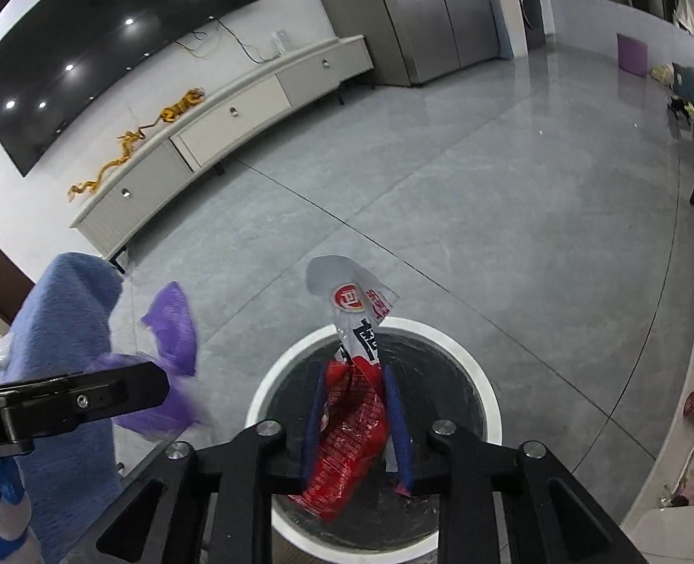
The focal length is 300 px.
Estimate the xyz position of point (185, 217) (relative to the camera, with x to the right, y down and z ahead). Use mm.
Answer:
(-788, -320, 1303)

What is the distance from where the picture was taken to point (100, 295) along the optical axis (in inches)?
14.92

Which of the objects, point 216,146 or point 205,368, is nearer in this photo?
point 205,368

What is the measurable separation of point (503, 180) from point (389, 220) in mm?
364

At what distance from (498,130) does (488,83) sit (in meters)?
0.665

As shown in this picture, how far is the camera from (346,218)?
864mm

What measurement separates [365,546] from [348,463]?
0.578ft

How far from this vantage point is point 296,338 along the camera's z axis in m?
0.665

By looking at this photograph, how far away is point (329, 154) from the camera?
116.6 centimetres

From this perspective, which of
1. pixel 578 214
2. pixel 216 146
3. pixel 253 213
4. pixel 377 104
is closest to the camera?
pixel 578 214

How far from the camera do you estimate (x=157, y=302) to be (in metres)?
0.155

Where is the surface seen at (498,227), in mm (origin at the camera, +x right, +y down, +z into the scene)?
(373, -139, 668)

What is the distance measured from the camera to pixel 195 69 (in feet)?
3.843

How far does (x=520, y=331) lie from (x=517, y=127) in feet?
2.858

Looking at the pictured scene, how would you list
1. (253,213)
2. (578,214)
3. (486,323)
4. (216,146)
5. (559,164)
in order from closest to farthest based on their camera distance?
(486,323)
(578,214)
(559,164)
(253,213)
(216,146)

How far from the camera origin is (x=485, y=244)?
651 millimetres

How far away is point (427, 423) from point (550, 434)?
476 mm

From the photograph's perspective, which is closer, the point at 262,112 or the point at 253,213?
the point at 253,213

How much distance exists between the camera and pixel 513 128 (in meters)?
0.919

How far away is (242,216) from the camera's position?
1085mm

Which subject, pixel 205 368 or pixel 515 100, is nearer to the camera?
pixel 205 368

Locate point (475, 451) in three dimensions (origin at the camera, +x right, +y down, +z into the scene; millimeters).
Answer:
(34, 45, 66)

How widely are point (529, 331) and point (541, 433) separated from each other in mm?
197
